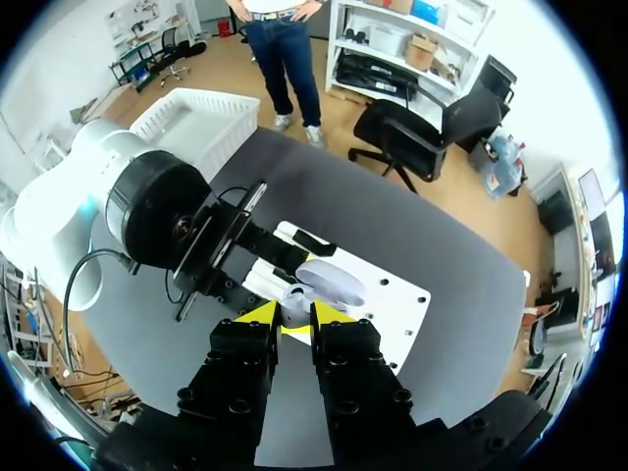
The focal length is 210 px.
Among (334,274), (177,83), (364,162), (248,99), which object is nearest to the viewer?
(334,274)

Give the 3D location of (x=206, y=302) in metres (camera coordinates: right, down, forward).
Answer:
(-0.159, 0.122, 0.303)

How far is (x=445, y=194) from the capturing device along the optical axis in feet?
4.259

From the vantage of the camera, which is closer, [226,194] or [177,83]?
[226,194]

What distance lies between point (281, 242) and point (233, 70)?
2819mm

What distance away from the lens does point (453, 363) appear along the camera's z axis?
0.255 meters

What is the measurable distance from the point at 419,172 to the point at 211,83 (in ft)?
7.777

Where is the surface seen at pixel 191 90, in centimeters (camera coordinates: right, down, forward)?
(-30.7, -38.4, 42.1)

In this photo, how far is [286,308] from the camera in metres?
0.112

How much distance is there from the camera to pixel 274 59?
35.70 inches

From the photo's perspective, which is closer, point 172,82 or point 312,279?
point 312,279

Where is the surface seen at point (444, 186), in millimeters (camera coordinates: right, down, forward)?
(1111, -329, 1325)

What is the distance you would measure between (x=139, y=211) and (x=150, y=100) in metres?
3.169

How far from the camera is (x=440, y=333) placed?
282 mm

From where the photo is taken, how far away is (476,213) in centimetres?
124.3

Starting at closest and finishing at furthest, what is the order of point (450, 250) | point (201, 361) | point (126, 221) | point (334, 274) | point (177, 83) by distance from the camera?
point (126, 221) < point (334, 274) < point (201, 361) < point (450, 250) < point (177, 83)

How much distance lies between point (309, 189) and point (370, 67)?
1.781m

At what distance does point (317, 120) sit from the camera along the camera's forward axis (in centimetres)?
124.8

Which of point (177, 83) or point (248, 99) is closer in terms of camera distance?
point (248, 99)

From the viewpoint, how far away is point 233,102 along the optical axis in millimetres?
411

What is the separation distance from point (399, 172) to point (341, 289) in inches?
51.23

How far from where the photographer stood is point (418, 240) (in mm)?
349

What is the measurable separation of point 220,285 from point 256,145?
36.8cm
